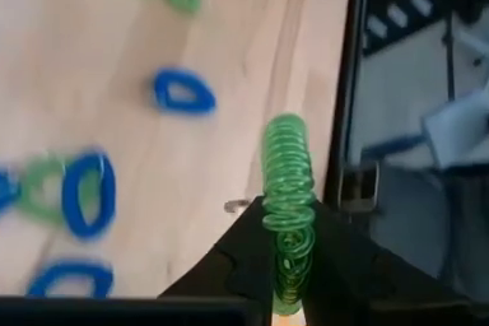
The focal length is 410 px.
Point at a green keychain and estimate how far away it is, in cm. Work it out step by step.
Location: (288, 181)
Opposite edges: (264, 215), (313, 213)
Span in the image = √((313 − 264)² + (215 − 213)²) = 49 px
Physical span ≈ 1.1 cm
Distance from the camera = focal length × physical span / span in the image = 410 × 1.1 / 49 = 9.2 cm
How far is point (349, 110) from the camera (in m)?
0.47
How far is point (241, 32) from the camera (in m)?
0.41
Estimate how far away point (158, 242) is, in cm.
30.5
